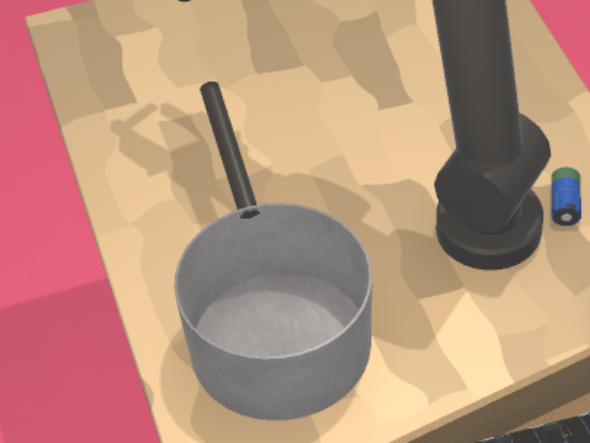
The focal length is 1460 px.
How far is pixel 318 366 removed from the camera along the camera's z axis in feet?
4.721

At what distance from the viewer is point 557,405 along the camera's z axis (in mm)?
1482

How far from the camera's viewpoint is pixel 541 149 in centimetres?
155.4

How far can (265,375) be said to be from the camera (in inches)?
56.43

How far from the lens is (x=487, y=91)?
1.449 m

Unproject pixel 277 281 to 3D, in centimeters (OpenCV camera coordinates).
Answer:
(-1.9, 6.7, 161.3)

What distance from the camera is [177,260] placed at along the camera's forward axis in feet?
5.402

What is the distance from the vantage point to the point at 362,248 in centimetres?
149.3

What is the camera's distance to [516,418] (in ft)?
4.787

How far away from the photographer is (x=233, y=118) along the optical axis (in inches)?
70.27

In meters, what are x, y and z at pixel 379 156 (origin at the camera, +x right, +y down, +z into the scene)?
(0.100, -0.077, 1.731)
